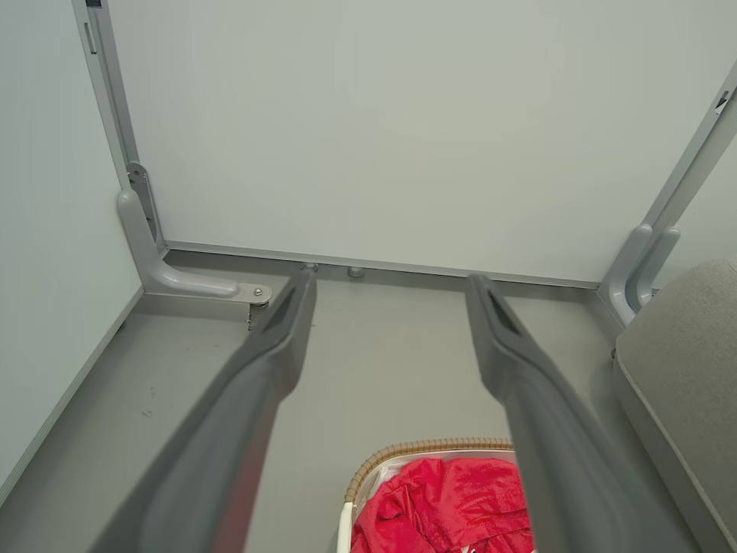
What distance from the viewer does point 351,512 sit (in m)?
0.365

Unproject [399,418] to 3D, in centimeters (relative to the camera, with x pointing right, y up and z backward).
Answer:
(5.5, -25.0, -64.6)

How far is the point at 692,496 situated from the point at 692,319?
0.792 ft

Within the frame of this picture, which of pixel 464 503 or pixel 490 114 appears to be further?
pixel 490 114

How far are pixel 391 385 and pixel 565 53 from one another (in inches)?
25.32

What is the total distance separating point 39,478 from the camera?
1.640ft

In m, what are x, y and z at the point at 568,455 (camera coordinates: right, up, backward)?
(0.036, -0.032, -0.064)

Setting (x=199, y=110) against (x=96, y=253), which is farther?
(x=199, y=110)

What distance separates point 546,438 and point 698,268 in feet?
2.155

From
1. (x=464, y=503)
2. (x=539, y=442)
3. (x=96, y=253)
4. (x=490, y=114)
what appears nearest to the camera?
(x=539, y=442)

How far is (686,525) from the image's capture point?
464 mm

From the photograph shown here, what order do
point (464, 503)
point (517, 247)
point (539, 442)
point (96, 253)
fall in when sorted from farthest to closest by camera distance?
1. point (517, 247)
2. point (96, 253)
3. point (464, 503)
4. point (539, 442)

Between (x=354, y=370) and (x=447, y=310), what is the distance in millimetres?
292

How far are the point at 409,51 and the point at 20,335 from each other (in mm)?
666

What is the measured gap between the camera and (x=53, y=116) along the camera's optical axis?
1.520ft

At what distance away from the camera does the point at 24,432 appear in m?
0.441

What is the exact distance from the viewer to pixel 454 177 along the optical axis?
73.7 cm

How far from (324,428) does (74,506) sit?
35.6 cm

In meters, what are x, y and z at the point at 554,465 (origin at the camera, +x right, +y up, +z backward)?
(0.034, -0.034, -0.064)

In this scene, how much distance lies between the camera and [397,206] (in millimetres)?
776

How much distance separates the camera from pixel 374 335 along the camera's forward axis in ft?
2.638

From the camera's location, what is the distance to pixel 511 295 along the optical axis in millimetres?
939
